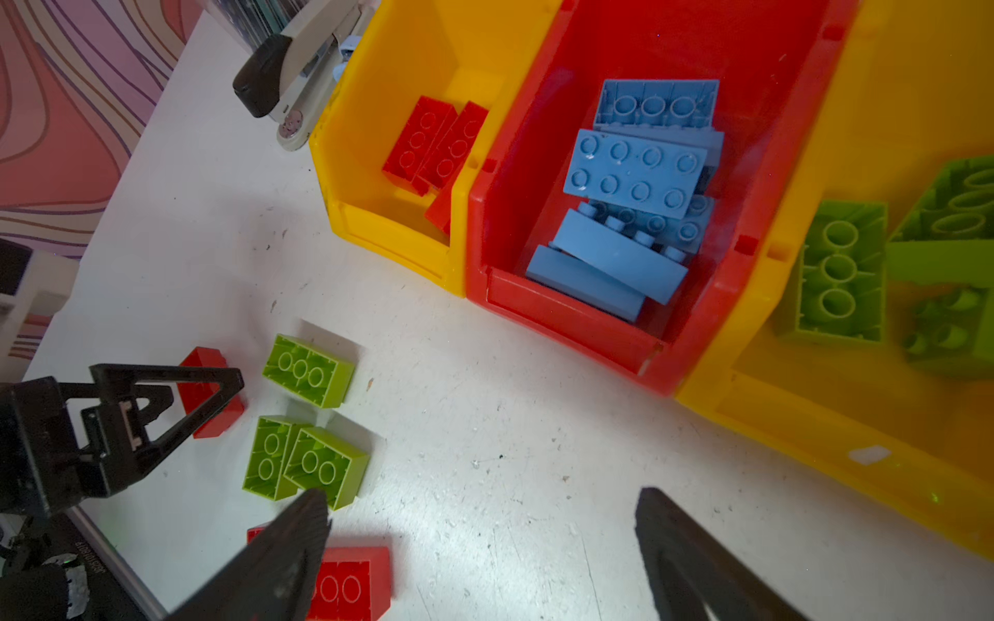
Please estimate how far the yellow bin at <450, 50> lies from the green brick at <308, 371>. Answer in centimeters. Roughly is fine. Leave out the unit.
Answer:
26
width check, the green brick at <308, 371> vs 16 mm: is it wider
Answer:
yes
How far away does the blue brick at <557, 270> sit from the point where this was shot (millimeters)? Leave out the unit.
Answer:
195
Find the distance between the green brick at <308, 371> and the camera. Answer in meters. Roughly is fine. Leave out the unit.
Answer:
0.25
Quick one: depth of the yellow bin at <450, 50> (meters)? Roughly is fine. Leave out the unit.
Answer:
0.28
